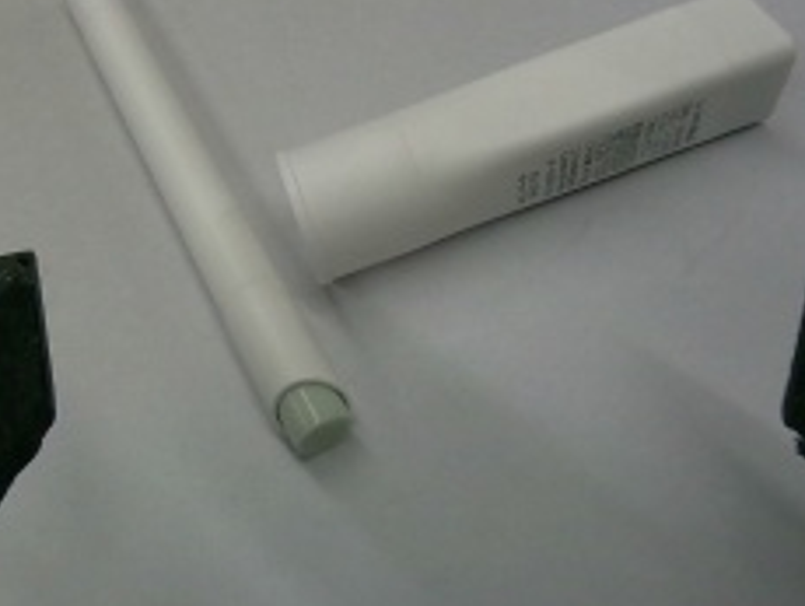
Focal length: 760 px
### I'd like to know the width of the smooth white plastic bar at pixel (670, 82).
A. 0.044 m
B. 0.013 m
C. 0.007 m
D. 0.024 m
D. 0.024 m

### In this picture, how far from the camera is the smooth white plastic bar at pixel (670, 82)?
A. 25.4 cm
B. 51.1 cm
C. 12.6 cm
C. 12.6 cm

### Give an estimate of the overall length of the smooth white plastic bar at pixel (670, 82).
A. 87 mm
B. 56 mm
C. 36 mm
A. 87 mm

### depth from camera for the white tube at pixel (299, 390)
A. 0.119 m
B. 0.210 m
A. 0.119 m

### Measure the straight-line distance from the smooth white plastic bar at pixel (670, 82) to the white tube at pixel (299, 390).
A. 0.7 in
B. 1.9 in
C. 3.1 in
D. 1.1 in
C. 3.1 in

